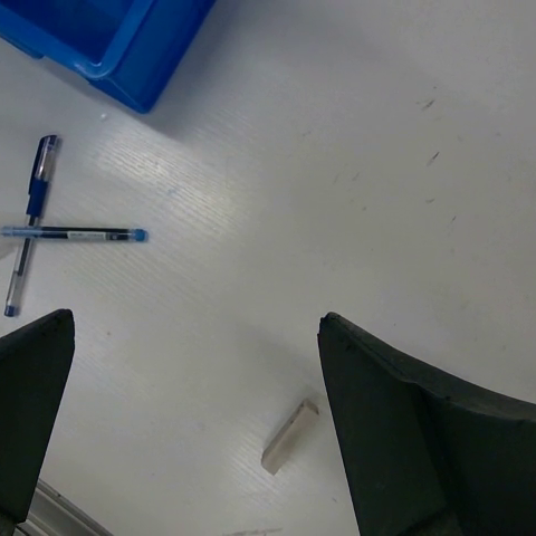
[INFO] the blue tray seen at (126,45) depth (from camera): 249 millimeters
[INFO] the blue tray seen at (126,45) L/R: left
